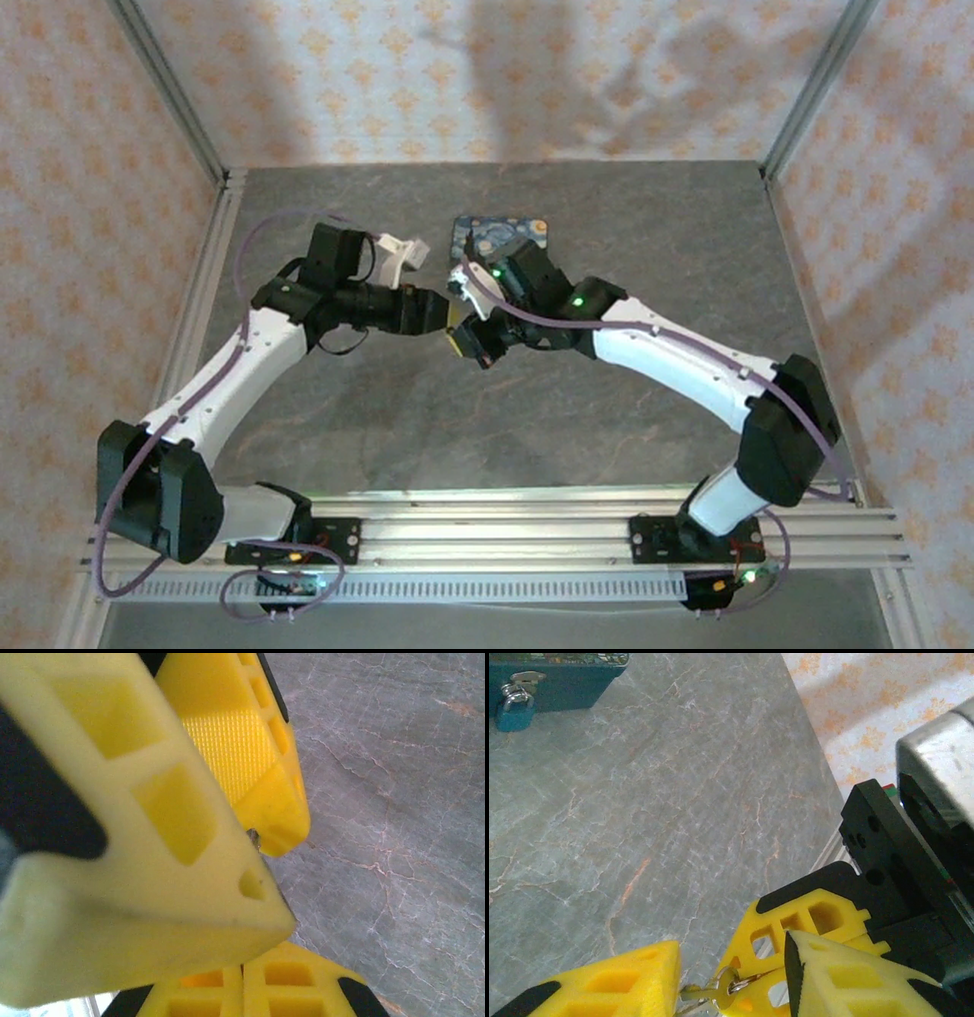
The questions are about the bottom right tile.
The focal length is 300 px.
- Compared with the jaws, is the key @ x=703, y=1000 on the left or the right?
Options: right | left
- left
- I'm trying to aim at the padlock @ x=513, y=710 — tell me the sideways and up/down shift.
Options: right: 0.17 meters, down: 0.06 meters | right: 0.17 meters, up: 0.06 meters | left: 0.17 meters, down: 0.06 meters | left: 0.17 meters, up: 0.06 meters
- left: 0.17 meters, up: 0.06 meters
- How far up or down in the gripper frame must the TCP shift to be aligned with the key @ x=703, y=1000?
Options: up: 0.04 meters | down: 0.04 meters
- down: 0.04 meters
